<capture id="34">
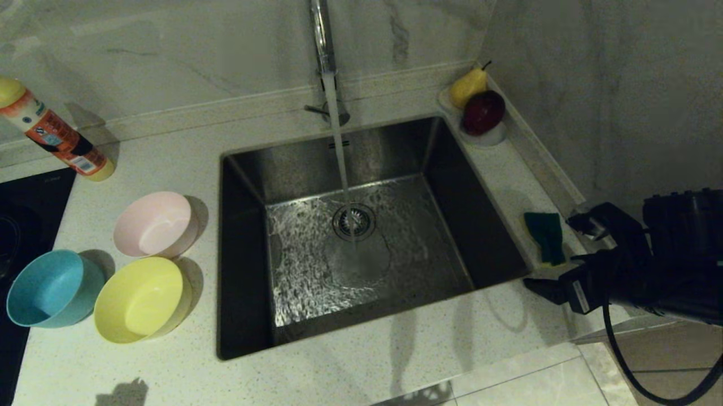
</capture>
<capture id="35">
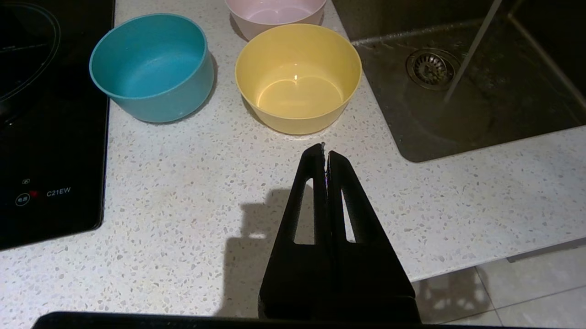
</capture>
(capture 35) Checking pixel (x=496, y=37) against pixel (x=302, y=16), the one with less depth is pixel (x=302, y=16).
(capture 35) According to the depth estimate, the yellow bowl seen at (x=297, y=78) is 32 centimeters from the camera.
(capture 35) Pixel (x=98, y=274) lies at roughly 24 centimeters from the camera.
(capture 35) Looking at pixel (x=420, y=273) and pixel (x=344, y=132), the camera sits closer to pixel (x=420, y=273).
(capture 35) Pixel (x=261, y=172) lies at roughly 28 centimeters from the camera.
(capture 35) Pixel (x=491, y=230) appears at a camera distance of 25 centimeters.
